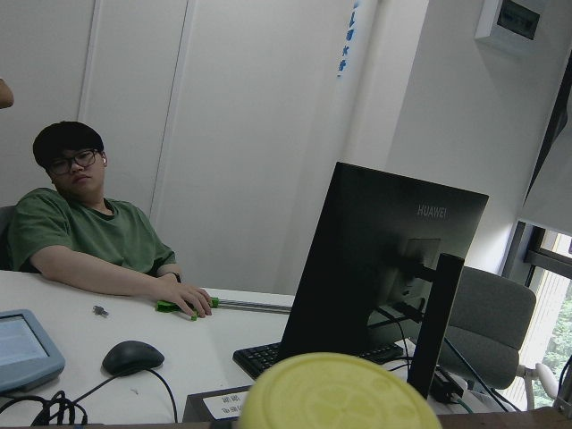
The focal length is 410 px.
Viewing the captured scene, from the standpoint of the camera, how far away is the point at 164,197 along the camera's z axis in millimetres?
2293

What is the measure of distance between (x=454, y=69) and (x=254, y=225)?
1369mm

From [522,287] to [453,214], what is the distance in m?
1.03

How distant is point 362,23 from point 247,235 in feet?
4.36

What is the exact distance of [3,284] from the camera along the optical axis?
954 millimetres

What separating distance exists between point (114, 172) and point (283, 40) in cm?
118.0

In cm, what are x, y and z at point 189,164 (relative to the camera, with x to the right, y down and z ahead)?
(-54.5, -27.3, 229.9)

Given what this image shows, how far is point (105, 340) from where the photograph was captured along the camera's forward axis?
82.6cm

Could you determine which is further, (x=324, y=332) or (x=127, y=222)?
(x=127, y=222)

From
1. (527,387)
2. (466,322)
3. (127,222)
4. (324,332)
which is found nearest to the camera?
(324,332)

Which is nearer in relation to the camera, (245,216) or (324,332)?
(324,332)

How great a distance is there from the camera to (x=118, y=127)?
2.14 meters

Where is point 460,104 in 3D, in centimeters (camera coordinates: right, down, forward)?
(83.9, -52.7, 199.6)

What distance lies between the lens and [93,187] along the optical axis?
4.223 feet

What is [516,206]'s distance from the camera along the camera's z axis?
2282mm

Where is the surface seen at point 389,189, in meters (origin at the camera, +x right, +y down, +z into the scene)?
(0.154, -0.036, 0.625)

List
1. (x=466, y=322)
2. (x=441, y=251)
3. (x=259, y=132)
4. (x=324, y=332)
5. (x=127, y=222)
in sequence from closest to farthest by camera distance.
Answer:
(x=324, y=332), (x=441, y=251), (x=127, y=222), (x=466, y=322), (x=259, y=132)

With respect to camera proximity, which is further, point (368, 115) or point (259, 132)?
point (259, 132)

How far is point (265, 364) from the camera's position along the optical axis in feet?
2.73

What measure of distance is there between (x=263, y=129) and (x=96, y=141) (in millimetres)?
1203

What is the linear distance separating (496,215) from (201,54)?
1807 millimetres

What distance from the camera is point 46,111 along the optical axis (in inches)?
79.14

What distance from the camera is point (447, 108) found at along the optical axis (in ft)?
6.48
